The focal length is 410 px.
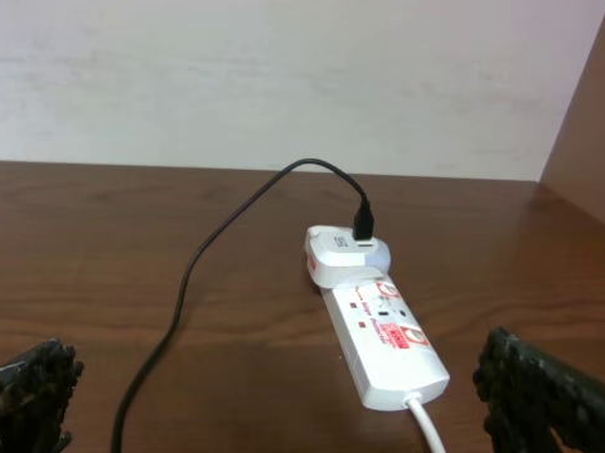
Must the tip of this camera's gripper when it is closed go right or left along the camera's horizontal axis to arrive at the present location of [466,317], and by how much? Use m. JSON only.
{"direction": "right", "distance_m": 0.160}

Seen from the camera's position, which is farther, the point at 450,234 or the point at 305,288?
the point at 450,234

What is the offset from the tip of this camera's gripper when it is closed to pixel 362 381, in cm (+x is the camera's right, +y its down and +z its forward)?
(5.1, 7.6, 19.9)

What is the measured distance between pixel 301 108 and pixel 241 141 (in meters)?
0.100

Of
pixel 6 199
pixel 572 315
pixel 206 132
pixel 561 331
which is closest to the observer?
pixel 561 331

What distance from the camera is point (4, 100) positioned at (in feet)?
1.635

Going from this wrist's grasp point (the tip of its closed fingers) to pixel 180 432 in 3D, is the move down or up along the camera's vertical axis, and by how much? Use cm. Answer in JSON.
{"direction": "down", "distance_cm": 9.6}

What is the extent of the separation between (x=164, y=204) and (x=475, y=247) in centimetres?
38.3

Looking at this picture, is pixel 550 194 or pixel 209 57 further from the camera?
pixel 550 194

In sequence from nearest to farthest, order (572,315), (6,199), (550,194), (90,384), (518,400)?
(518,400), (90,384), (572,315), (6,199), (550,194)

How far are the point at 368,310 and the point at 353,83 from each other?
1.211ft

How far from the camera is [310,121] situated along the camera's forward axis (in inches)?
23.78

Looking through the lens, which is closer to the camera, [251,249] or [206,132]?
[251,249]

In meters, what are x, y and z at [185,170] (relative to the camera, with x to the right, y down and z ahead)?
(-0.173, -0.083, 0.592)

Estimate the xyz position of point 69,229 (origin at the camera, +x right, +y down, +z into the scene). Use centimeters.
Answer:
(-25.3, 0.3, 42.2)

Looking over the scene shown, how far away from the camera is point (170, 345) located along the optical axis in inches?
12.22

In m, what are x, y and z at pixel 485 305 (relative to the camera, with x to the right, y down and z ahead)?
(0.177, 0.077, 0.414)

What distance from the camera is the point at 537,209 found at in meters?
0.636

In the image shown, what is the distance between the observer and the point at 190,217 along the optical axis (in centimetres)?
48.1

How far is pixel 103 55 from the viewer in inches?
19.70

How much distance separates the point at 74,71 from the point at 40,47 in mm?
46

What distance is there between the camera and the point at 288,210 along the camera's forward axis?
0.527 m

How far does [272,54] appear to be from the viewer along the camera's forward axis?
1.791 ft

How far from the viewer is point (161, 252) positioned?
0.412m

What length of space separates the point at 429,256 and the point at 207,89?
35.8cm

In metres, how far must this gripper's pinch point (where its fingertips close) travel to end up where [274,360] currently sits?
0.230

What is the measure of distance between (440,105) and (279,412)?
20.57 inches
